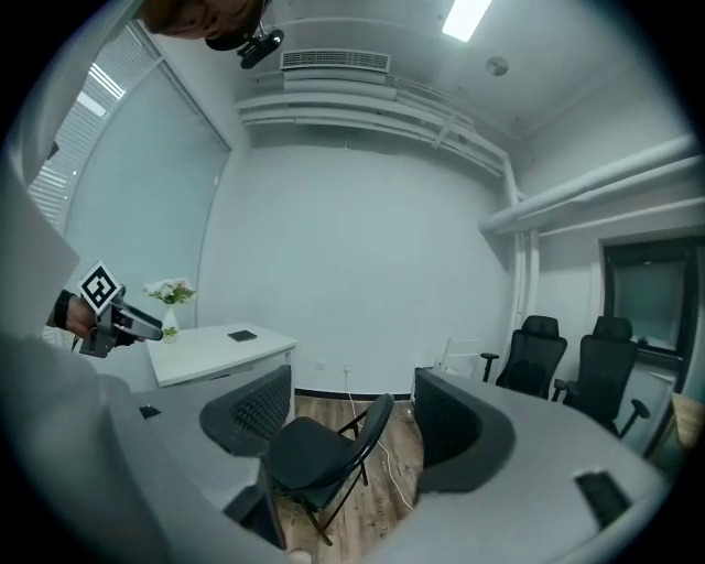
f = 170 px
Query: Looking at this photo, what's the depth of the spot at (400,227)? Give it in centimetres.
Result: The depth is 158.2 cm.
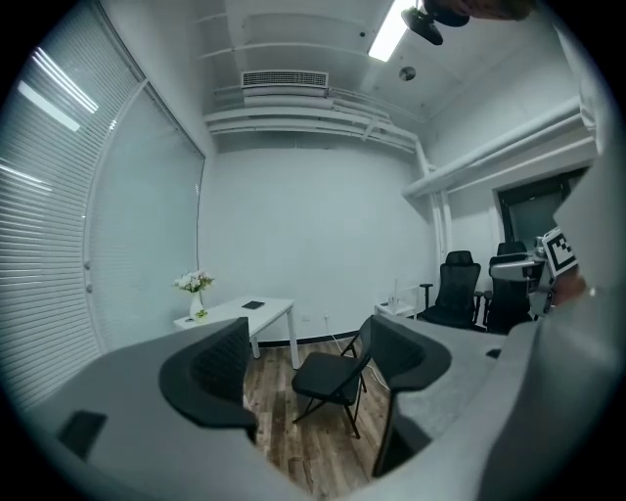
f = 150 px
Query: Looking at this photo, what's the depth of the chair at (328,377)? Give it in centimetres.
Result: The depth is 75.8 cm.
